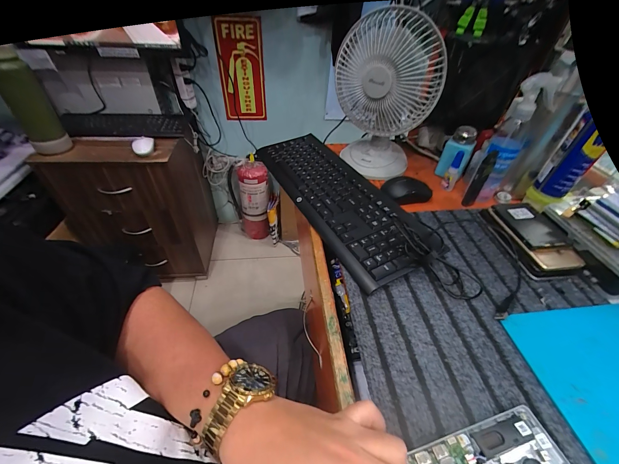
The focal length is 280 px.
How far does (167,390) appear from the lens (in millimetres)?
260

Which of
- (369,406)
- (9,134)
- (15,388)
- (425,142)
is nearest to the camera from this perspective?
(15,388)

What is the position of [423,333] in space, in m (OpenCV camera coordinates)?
(0.141, 0.125, 0.340)

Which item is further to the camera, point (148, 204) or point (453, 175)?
point (148, 204)

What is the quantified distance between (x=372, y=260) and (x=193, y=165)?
1.226 metres

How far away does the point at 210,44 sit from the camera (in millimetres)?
2079

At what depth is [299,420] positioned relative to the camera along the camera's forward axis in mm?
226

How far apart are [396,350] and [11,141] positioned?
58.66 inches

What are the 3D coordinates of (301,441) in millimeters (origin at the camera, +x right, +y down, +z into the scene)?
(-6, 158, 208)

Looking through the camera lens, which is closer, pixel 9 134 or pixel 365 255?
pixel 365 255

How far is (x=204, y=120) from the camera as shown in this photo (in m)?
1.518

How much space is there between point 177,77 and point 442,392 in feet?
5.123

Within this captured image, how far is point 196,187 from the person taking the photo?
1432mm

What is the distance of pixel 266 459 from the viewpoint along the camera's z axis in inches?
7.92

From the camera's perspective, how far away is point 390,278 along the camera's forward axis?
380 mm

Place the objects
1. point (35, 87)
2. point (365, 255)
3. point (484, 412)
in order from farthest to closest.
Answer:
1. point (35, 87)
2. point (365, 255)
3. point (484, 412)

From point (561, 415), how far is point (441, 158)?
0.449 meters

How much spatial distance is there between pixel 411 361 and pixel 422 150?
52.2 centimetres

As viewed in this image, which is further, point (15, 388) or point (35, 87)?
point (35, 87)

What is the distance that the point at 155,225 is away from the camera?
1.127m

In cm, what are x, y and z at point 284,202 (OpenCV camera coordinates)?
(-12.9, -15.4, 141.9)

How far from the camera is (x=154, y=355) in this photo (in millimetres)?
279

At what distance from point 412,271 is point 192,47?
59.84 inches
